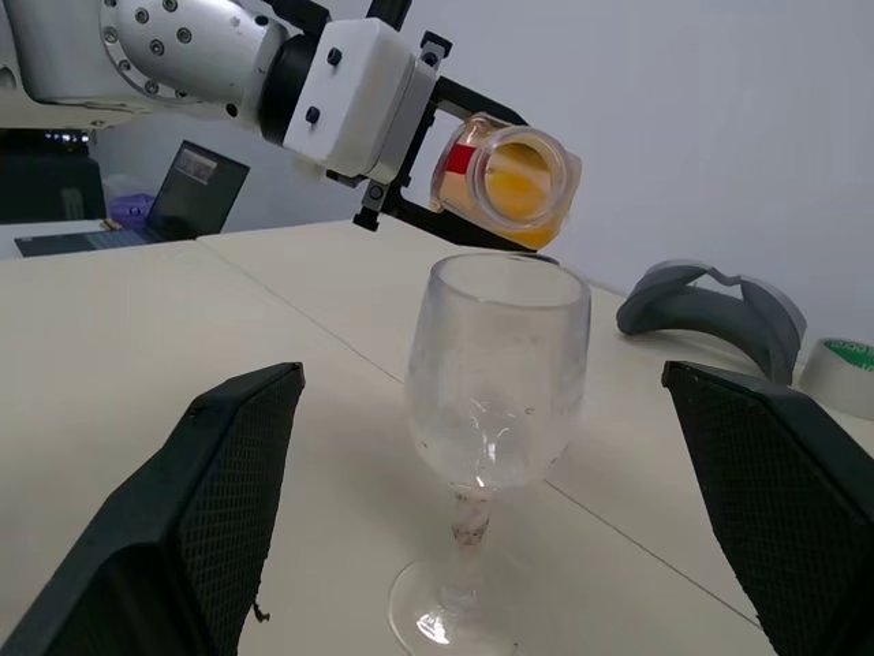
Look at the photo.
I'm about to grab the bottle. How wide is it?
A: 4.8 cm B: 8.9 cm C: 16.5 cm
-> A
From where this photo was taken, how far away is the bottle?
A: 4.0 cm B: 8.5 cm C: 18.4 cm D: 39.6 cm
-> C
